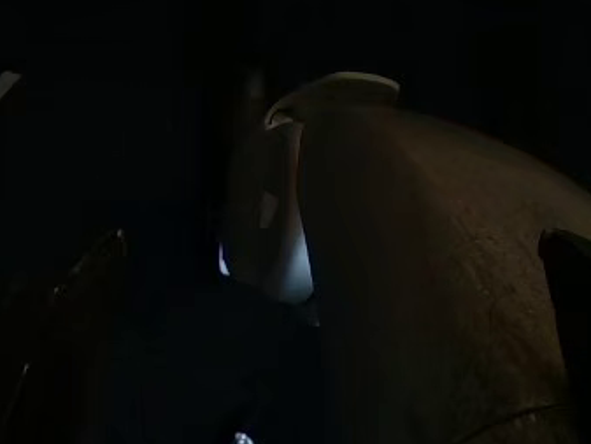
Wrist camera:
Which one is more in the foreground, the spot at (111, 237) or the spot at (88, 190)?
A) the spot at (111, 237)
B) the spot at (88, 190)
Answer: A) the spot at (111, 237)
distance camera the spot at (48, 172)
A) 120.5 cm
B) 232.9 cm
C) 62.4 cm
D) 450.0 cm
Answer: C) 62.4 cm
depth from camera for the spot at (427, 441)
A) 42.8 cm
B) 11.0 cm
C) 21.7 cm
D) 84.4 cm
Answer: B) 11.0 cm
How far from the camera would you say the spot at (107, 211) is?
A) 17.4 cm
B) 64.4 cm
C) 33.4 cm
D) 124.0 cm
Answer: B) 64.4 cm
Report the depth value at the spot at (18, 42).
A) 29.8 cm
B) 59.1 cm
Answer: B) 59.1 cm
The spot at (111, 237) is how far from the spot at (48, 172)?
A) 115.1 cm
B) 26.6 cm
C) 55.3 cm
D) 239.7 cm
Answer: C) 55.3 cm
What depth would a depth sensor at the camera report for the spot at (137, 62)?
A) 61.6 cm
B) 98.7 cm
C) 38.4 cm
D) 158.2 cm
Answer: A) 61.6 cm
